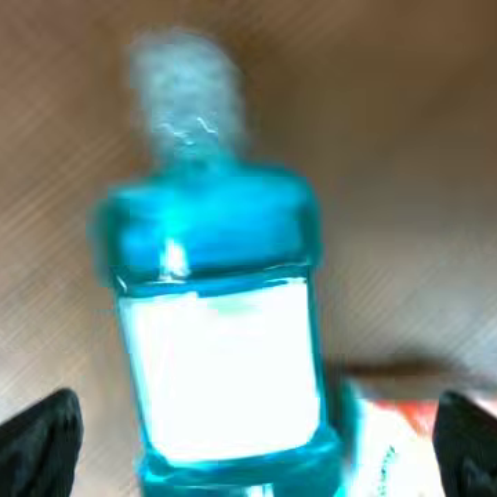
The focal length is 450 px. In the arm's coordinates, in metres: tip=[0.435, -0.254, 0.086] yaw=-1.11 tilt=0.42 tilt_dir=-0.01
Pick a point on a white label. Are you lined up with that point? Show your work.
White label: pixel (222, 365)
Where the gripper would land: (226, 344)
Error right in the image ~ 0.000 m
Error up in the image ~ -0.008 m
Image right, in the arm's axes = (cos(yaw), sin(yaw)) = (cos(-1.11), sin(-1.11)) = (0.445, -0.896)
Image up, in the arm's axes = (-sin(yaw), cos(yaw)) = (0.896, 0.445)
Move = error right * image right + error up * image up = 0.000 * (0.445, -0.896) + (-0.008) * (0.896, 0.445) = (-0.007, -0.004) m
New position = tip + move = (0.435, -0.254) + (-0.007, -0.004) = (0.428, -0.258) m
Length of the move = sqrt((-0.007)**2 + (-0.004)**2) = 0.008 m
Lined up (within 0.02 m)? 0.008 < 0.02, so yes
